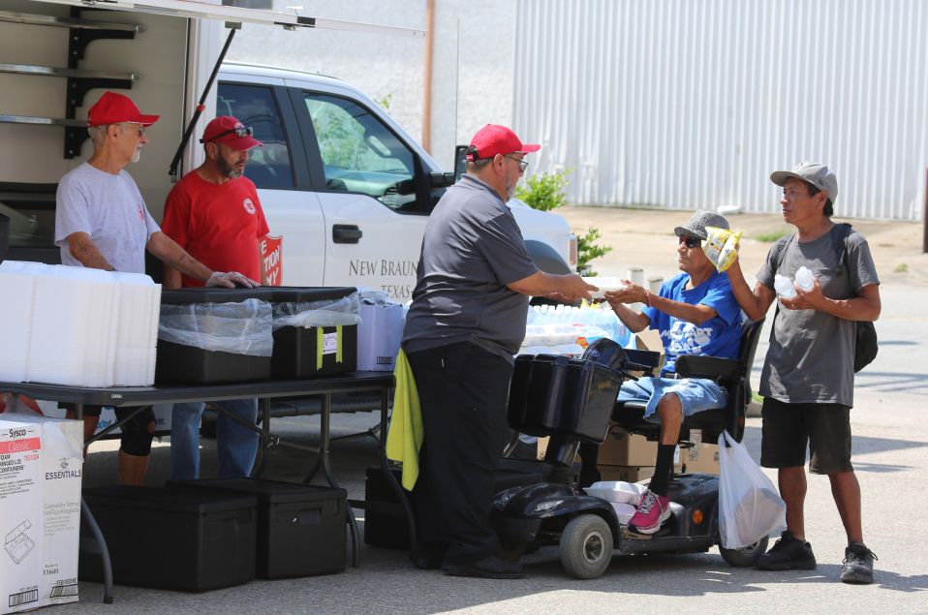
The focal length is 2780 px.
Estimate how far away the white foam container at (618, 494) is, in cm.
1266.4
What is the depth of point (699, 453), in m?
15.45
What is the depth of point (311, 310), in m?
12.09
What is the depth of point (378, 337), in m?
12.86
